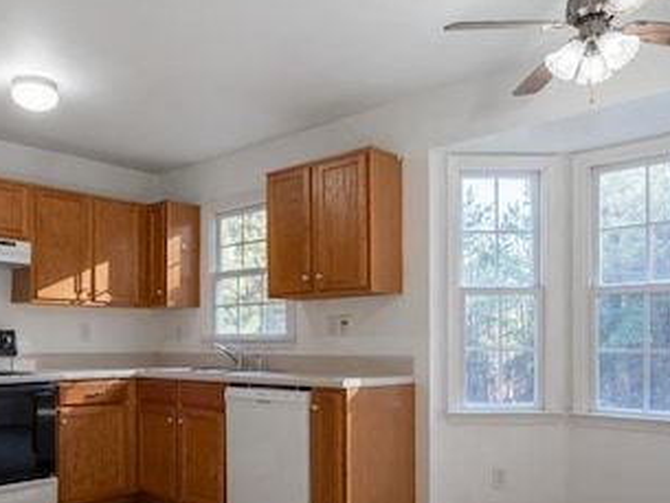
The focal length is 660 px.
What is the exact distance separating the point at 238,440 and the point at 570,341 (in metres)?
1.99

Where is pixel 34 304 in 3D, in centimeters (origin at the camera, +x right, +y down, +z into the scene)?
(-214, 37, 444)

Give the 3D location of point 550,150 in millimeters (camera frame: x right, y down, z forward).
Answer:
(1182, -540, 3931)

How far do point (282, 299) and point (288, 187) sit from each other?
773mm

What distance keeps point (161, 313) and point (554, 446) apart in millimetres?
3209

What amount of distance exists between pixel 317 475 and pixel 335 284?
112 centimetres

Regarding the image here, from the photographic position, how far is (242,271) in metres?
4.90

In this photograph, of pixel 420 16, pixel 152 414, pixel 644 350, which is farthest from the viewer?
pixel 152 414

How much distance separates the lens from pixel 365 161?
382 centimetres

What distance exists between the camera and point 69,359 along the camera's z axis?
4.71m

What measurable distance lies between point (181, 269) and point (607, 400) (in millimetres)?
3080

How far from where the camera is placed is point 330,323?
168 inches

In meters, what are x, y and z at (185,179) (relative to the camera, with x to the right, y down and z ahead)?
(-1.24, -0.57, 5.37)

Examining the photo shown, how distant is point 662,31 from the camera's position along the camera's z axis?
246 cm

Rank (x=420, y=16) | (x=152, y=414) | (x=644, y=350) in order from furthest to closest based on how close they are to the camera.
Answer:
(x=152, y=414) → (x=644, y=350) → (x=420, y=16)

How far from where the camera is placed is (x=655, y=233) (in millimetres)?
3727

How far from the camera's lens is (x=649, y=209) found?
376 cm

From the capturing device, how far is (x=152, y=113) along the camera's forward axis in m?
4.14

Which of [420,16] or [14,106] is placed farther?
[14,106]

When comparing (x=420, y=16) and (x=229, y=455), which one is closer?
(x=420, y=16)

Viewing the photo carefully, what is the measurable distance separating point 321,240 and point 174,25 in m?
1.46

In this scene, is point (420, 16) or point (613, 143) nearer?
point (420, 16)

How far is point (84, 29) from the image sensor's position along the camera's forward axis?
3.05 meters
